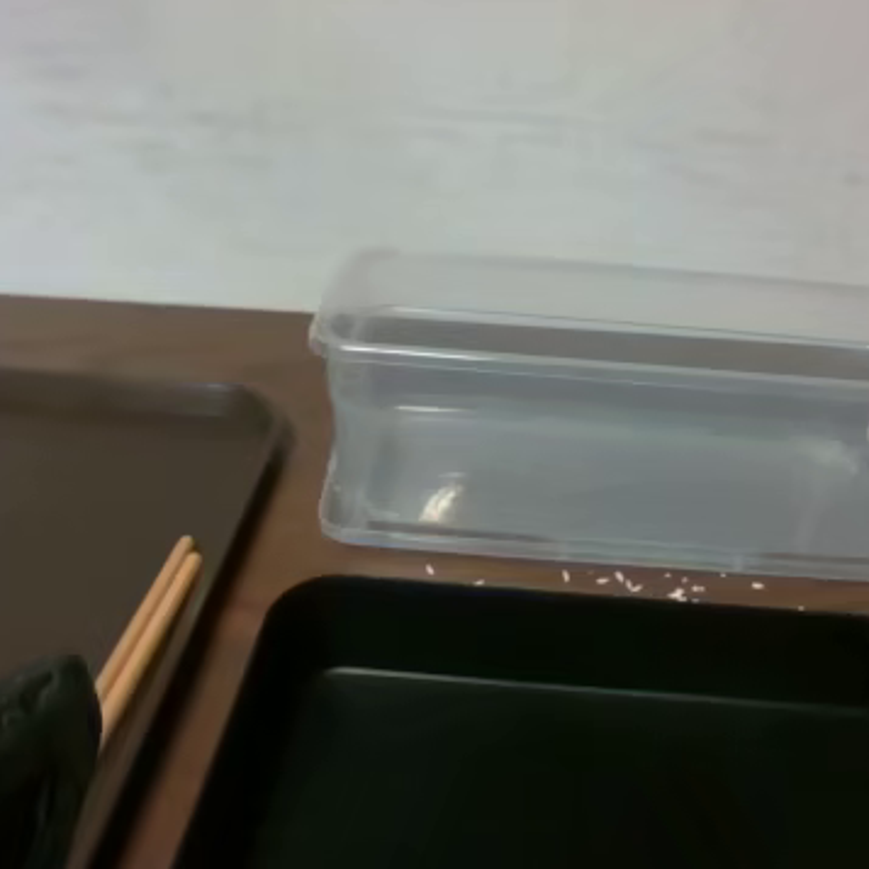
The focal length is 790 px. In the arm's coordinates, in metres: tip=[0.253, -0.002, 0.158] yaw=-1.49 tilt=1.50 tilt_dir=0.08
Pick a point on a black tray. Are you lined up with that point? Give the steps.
Black tray: pixel (480, 726)
Where the gripper would land if lowered straight down: below the picture
Gap right in the picture ≈ 0.009 m
Gap up in the picture ≈ 0.137 m
Picture right, in the arm's axes = (cos(yaw), sin(yaw)) = (cos(-1.49), sin(-1.49)) = (0.081, -0.997)
Picture up, in the arm's axes = (-sin(yaw), cos(yaw)) = (0.997, 0.081)
Move = gap right × picture right + gap up × picture up = 0.009 × (0.081, -0.997) + 0.137 × (0.997, 0.081) = (0.137, 0.002) m
Goal = tip + move = (0.253, -0.002) + (0.137, 0.002) = (0.390, 0.000) m
Length of the move = √(0.137² + 0.002²) = 0.137 m
Lined up (within 0.02 m)? 0.137 ≥ 0.02, so no
